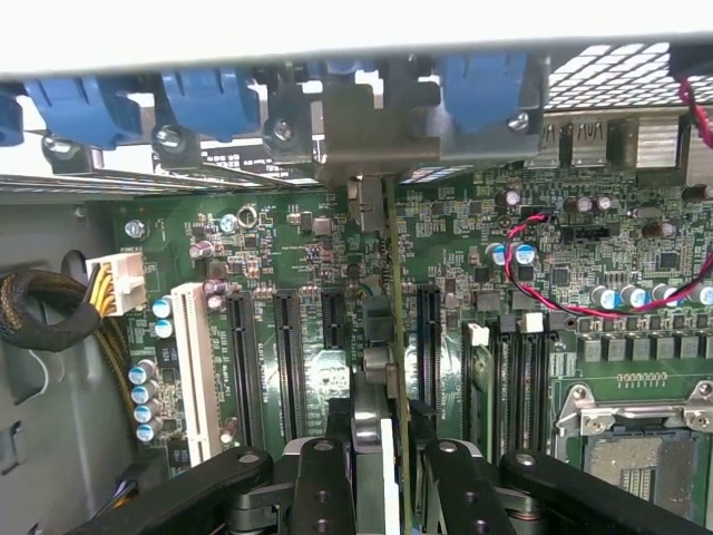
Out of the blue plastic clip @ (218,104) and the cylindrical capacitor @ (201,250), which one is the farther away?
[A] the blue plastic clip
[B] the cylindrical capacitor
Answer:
B
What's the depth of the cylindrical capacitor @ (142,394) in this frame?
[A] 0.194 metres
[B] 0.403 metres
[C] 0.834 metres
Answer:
A
